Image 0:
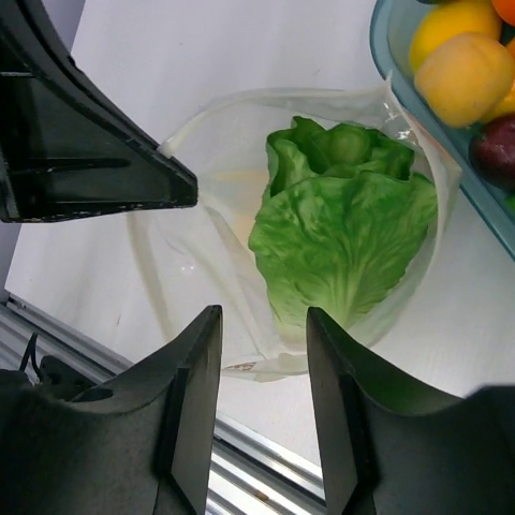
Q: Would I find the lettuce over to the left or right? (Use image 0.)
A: Right.
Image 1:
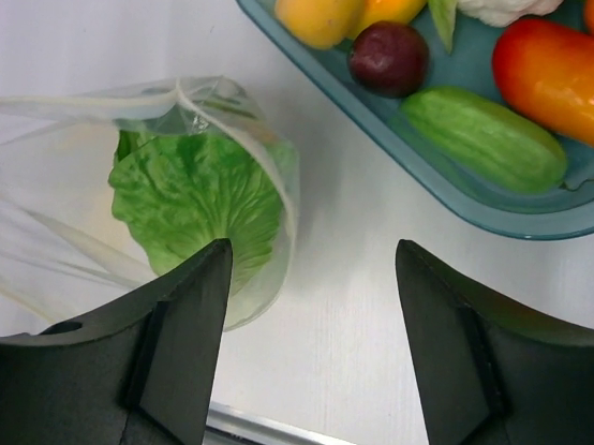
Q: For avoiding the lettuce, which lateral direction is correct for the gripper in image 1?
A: Right.
